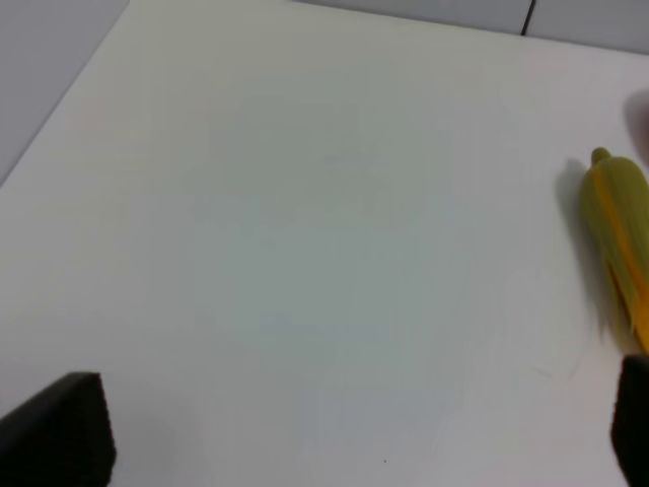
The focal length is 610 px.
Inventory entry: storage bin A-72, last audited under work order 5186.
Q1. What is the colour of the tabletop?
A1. White

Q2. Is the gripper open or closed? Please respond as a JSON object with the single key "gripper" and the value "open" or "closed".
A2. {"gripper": "open"}

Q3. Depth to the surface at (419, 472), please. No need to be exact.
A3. 33 cm

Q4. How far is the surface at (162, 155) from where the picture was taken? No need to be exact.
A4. 46 cm

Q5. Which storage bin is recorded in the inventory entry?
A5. The storage bin recorded in the entry is A-72.

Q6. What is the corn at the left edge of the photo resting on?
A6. The corn is at the right edge of the photo, not the left, and it is resting on the tabletop.

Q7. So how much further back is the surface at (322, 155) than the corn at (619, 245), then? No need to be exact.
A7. 7 cm

